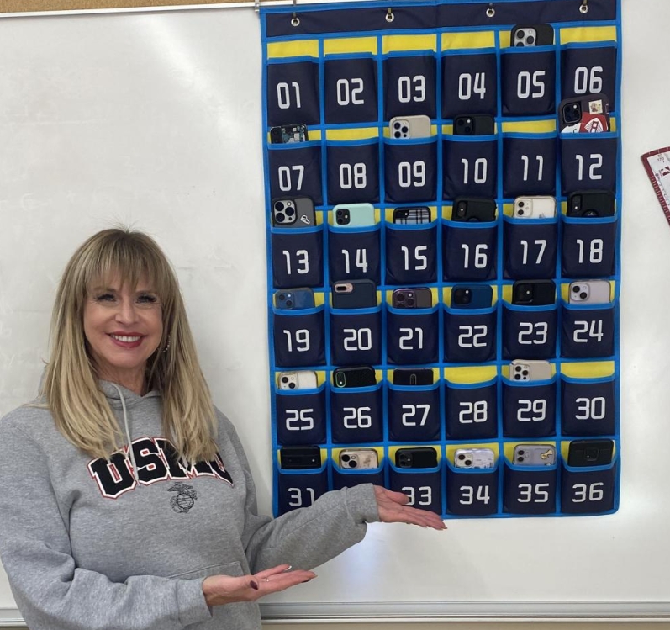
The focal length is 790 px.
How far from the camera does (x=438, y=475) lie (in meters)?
1.42

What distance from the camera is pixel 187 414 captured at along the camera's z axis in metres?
1.23

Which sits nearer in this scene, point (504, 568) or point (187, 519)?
point (187, 519)

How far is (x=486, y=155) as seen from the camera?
1.38 m

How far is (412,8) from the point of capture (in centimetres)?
139

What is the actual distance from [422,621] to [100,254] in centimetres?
86

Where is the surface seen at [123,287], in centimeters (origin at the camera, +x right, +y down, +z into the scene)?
(-33, -4, 121)

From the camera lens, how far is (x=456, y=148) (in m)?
1.38

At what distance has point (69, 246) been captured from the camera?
4.69 feet

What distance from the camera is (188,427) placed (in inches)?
48.1

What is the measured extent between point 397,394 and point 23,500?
65 cm

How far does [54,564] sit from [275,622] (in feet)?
1.69

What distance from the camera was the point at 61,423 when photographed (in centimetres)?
115

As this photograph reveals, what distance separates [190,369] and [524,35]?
80 centimetres

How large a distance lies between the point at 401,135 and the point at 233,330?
1.50 ft

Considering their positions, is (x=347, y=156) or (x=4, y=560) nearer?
(x=4, y=560)

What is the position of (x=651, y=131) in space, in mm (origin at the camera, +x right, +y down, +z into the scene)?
(556, -321, 1407)

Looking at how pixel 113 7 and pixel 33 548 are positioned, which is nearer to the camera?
pixel 33 548

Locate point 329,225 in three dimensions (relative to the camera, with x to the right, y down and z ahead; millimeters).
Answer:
(-11, -158, 1400)

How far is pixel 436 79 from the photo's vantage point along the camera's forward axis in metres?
1.39

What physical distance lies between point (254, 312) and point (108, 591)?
564mm
